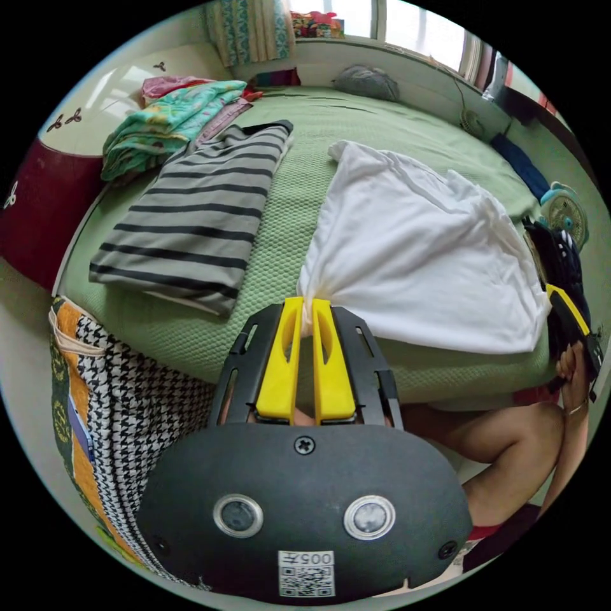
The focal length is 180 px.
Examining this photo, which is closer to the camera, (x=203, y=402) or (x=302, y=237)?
(x=302, y=237)

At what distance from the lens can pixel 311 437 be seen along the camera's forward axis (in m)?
0.049

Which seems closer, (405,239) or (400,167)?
(405,239)

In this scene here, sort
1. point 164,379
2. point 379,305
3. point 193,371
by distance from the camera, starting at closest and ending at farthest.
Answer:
point 379,305 → point 193,371 → point 164,379

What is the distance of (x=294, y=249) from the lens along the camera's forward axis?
9.14 inches

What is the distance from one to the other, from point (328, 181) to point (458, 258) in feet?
0.809

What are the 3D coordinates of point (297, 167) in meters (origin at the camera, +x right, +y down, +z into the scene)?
(-0.019, -0.258, 0.264)

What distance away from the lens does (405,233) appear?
0.679 feet

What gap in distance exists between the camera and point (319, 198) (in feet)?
0.801

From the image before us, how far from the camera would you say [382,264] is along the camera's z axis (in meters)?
0.204

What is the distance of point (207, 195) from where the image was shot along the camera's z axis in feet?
0.681

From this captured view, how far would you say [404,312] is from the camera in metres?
0.202

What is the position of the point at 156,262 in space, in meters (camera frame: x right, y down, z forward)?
(-0.208, -0.065, 0.188)

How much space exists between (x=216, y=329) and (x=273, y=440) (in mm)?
197

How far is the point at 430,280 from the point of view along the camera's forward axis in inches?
8.40

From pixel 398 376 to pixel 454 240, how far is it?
23.0 cm

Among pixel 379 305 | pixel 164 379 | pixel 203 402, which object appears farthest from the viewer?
pixel 203 402

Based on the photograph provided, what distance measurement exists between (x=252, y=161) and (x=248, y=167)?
0.59 inches

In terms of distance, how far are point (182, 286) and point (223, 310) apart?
0.206 feet

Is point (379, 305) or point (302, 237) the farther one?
point (302, 237)

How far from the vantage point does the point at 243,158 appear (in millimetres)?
218

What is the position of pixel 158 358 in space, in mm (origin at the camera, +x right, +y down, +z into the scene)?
(-249, 80, 230)

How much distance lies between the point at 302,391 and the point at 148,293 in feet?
0.887
